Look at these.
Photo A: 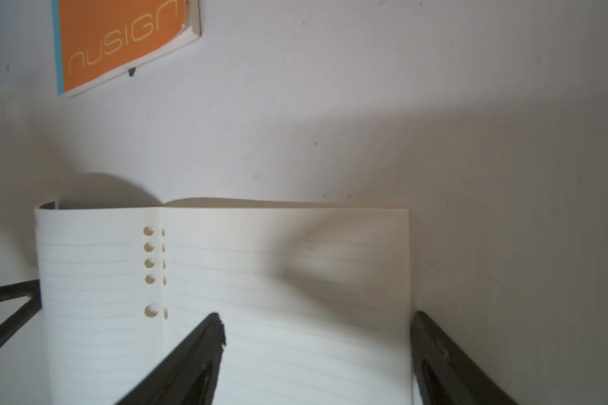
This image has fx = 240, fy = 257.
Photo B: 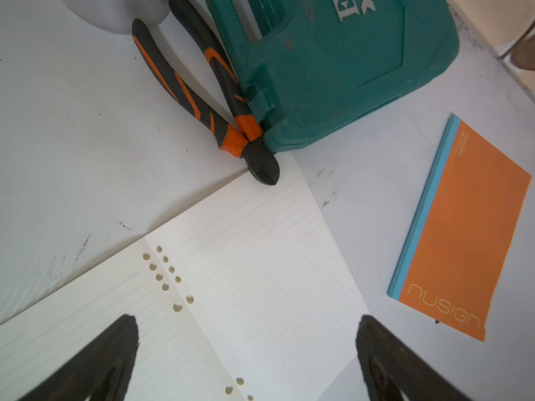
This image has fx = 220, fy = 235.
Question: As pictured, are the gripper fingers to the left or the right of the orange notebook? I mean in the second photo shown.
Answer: left

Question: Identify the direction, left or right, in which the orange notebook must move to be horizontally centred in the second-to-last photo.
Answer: right

